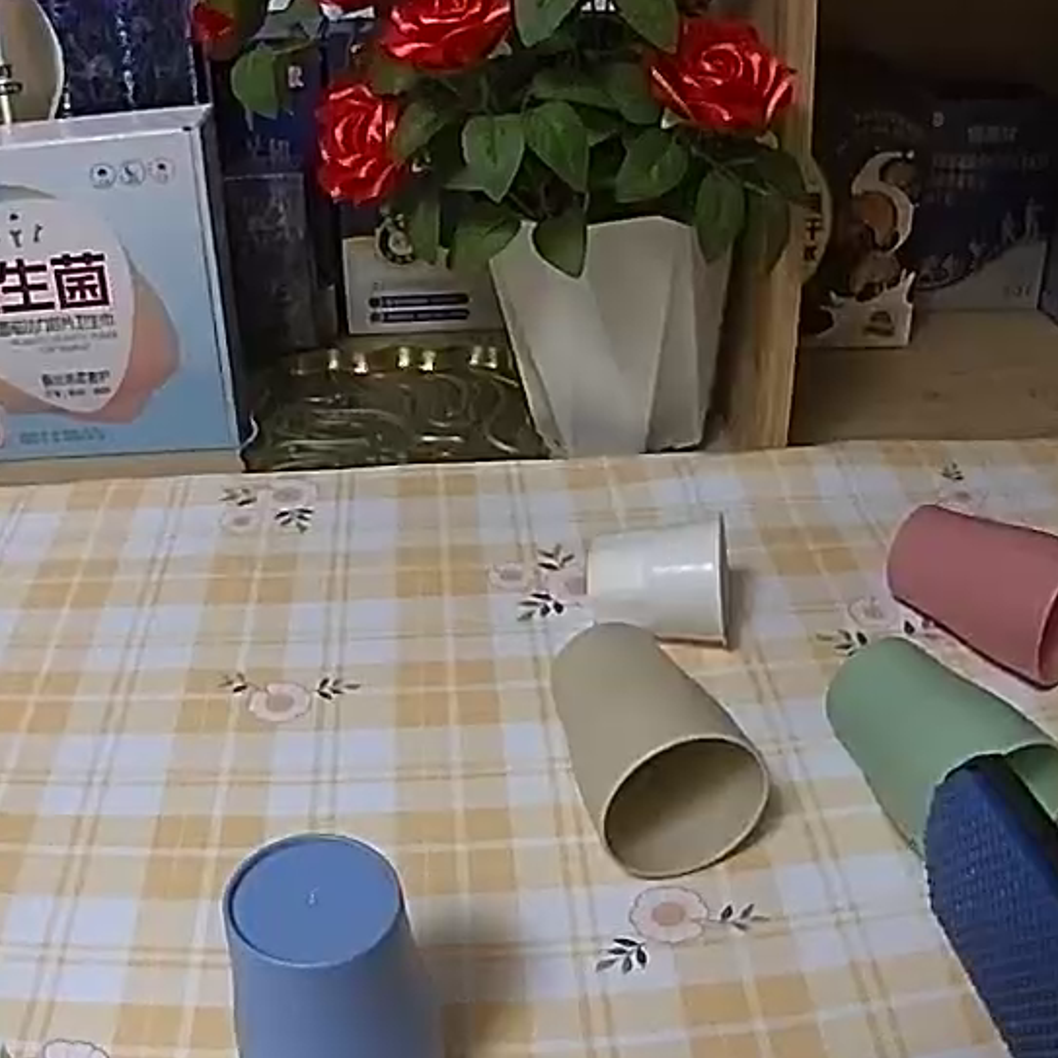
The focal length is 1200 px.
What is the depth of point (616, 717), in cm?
46.3
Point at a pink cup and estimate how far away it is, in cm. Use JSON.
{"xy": [1023, 595], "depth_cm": 52.0}
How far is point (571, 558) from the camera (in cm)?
66.6
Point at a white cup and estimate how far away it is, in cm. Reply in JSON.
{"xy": [643, 577], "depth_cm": 57.0}
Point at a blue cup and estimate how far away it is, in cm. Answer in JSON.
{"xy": [341, 1025], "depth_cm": 32.1}
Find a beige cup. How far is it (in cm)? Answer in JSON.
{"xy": [665, 727], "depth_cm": 43.9}
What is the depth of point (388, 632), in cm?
61.5
